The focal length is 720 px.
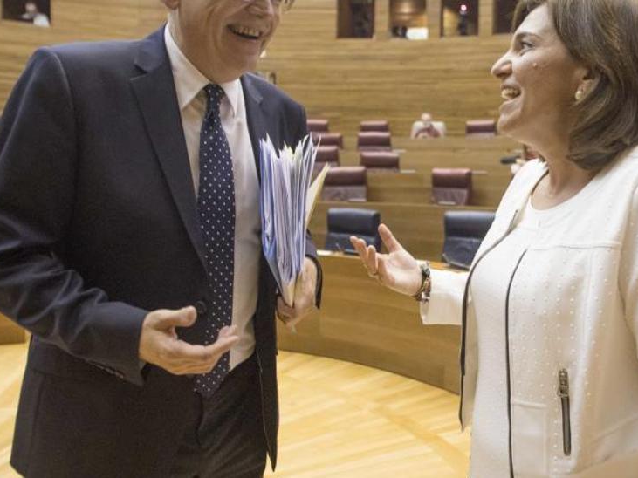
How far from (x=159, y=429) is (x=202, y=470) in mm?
142

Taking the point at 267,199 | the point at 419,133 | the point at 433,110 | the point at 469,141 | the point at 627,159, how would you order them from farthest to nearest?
the point at 433,110 → the point at 419,133 → the point at 469,141 → the point at 267,199 → the point at 627,159

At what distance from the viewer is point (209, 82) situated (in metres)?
1.17

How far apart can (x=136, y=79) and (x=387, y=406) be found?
101 inches

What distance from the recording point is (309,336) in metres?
4.32

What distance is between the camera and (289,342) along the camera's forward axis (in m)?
4.39

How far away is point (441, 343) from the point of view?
358 centimetres

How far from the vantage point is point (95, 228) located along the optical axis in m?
1.04

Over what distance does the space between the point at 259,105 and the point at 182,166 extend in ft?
0.86

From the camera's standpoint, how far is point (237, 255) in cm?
119

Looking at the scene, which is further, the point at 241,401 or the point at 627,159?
the point at 241,401

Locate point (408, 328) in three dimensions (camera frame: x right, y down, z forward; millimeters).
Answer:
(468, 469, 3767)

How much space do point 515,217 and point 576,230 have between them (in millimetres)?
184

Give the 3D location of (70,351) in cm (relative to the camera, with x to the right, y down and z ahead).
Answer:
(-32, 15, 98)

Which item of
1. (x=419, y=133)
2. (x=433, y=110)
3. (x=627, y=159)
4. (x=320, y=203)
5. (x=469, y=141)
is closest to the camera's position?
(x=627, y=159)

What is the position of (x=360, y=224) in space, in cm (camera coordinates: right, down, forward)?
(25, -9, 442)

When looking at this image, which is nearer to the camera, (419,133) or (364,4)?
(419,133)

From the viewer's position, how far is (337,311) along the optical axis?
4.16m

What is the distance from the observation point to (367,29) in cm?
1257

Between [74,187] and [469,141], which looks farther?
[469,141]

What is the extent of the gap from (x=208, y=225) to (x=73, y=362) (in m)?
0.27

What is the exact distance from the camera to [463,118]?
1112 cm

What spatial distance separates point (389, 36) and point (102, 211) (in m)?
11.2
